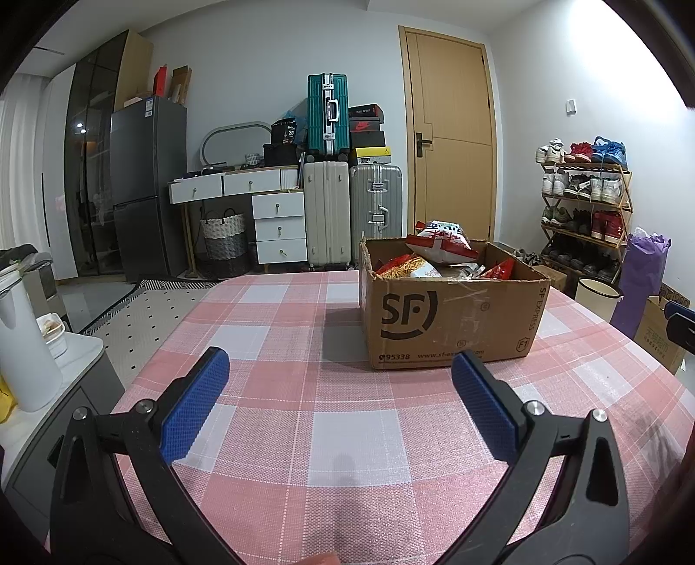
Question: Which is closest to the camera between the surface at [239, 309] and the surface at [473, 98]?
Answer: The surface at [239, 309].

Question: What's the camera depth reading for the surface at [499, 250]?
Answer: Approx. 39.2 centimetres.

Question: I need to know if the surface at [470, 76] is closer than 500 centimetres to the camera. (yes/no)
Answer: Yes.

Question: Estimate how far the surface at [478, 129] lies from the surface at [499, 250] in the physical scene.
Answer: Approx. 304.7 centimetres.

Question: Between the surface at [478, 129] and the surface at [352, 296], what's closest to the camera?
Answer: The surface at [352, 296].

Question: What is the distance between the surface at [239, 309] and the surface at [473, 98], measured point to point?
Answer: Approx. 339.9 centimetres.

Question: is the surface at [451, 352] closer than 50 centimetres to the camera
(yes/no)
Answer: Yes.

